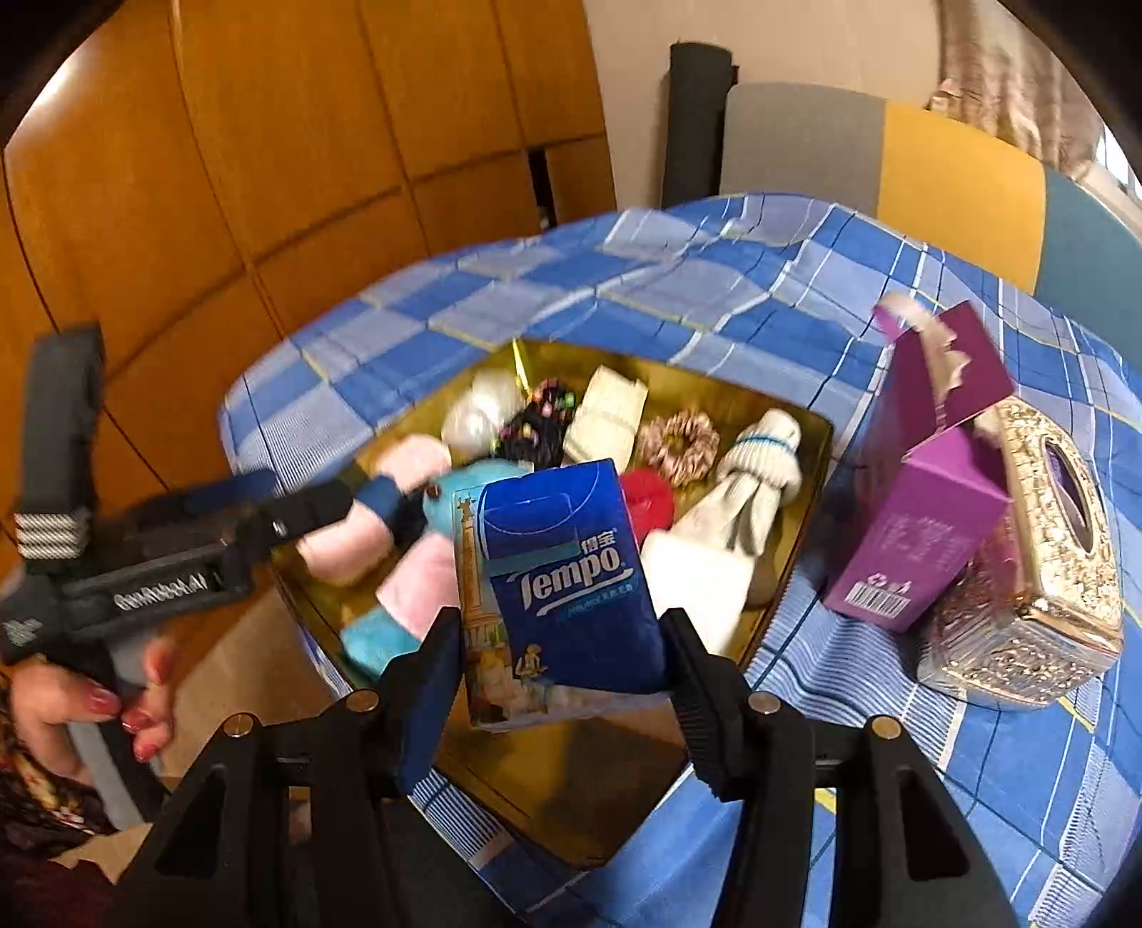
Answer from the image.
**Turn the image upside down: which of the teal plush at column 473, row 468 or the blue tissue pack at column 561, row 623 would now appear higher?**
The blue tissue pack

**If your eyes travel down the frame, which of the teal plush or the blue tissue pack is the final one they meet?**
The blue tissue pack

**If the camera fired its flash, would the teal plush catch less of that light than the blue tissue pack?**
Yes

